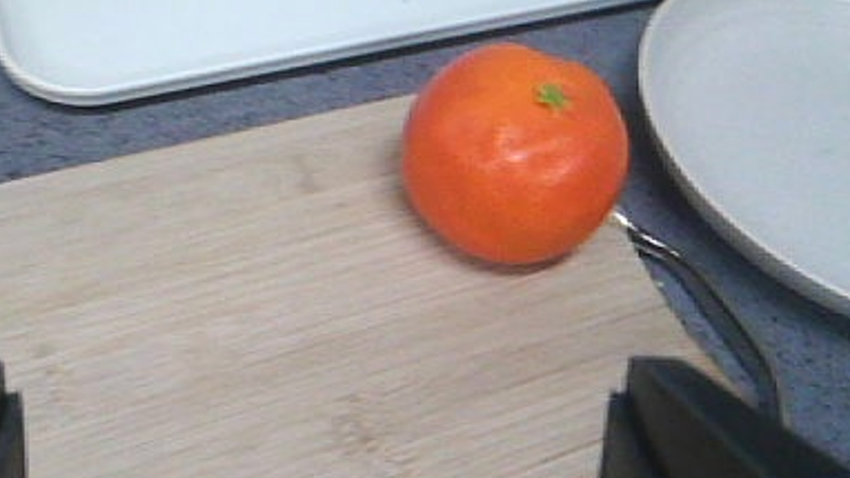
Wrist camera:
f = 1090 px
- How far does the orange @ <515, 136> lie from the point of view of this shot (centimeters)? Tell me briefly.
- Relative to the camera, the orange @ <515, 136> sits at a depth of 33.2 centimeters.
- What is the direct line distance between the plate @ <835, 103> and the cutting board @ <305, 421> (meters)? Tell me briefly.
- The Euclidean distance from the plate @ <835, 103> to the cutting board @ <305, 421> measures 0.267 meters.
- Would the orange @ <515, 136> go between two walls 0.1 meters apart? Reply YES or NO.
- YES
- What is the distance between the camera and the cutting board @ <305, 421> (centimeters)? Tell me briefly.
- In this image, the depth of the cutting board @ <305, 421> is roughly 31.7 centimeters.
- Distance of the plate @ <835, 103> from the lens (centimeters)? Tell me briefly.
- In camera coordinates, the plate @ <835, 103> has a depth of 44.3 centimeters.
